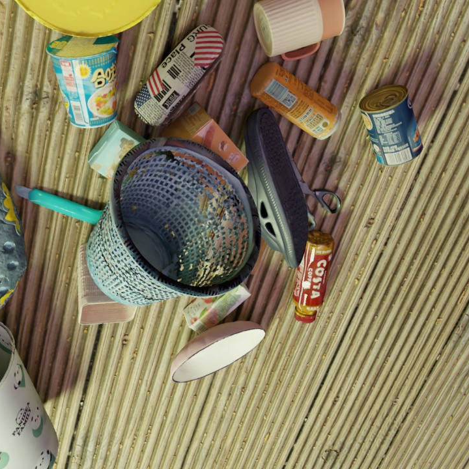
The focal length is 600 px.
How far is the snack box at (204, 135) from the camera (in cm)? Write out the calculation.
Edge pixels: (168, 125), (247, 163)
True span ≈ 13.3 cm
Span in the image = √((247 − 168)² + (163 − 125)²) = 88 px
Depth = focal length × true span ÷ span in the image = 600 × 13.3 ÷ 88 = 90.7 cm
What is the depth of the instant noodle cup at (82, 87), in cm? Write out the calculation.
Edge pixels: (80, 36), (80, 128)
True span ≈ 12.8 cm
Span in the image = 128 − 36 = 92 px
Depth = focal length × true span ÷ span in the image = 600 × 12.8 ÷ 92 = 83.5 cm
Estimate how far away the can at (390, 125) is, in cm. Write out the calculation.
Edge pixels: (379, 87), (402, 164)
True span ≈ 12.9 cm
Span in the image = √((402 − 379)² + (164 − 87)²) = 80 px
Depth = focal length × true span ÷ span in the image = 600 × 12.9 ÷ 80 = 96.8 cm
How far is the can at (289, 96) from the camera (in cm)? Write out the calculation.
Edge pixels: (254, 73), (336, 129)
True span ≈ 15.3 cm
Span in the image = √((336 − 254)² + (129 − 73)²) = 99 px
Depth = focal length × true span ÷ span in the image = 600 × 15.3 ÷ 99 = 92.7 cm
